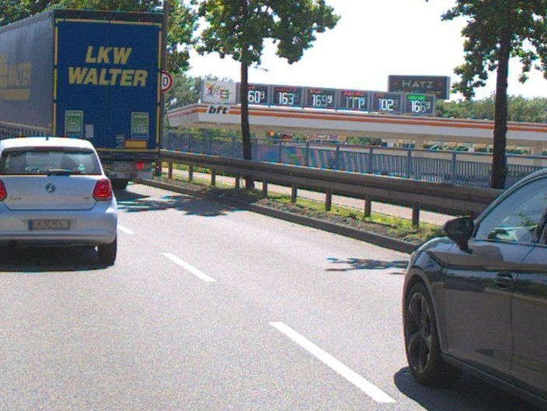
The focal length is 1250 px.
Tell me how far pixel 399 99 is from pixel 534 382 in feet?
186

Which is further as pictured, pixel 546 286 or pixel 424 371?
pixel 424 371

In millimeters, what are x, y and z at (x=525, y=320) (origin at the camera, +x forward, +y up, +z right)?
(6655, -555, 1285)

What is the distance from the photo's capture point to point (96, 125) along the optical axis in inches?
1098

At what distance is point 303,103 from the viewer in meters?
61.8

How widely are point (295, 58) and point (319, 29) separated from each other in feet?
5.66

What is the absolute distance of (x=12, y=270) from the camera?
46.3 ft

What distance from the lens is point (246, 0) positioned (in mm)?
28613

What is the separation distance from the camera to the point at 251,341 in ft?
31.5

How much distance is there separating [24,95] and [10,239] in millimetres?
17942

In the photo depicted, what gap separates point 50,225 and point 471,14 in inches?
260

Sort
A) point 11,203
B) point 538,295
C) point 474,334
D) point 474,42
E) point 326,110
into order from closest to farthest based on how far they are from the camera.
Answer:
point 538,295
point 474,334
point 11,203
point 474,42
point 326,110

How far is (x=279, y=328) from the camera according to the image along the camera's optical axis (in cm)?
1031

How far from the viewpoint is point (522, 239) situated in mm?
7156

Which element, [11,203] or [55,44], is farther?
[55,44]

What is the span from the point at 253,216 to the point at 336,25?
8.36 m

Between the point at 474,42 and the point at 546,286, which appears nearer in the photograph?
the point at 546,286

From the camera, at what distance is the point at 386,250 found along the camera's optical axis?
56.2 feet

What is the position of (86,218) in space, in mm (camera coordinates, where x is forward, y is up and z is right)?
(14117, -143, -2138)

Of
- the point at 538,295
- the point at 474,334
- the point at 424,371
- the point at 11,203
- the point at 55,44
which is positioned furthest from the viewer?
the point at 55,44

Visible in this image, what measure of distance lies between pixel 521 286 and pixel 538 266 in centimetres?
30

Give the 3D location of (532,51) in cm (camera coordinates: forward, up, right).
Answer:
(1948, 225, 393)

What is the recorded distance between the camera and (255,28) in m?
27.4
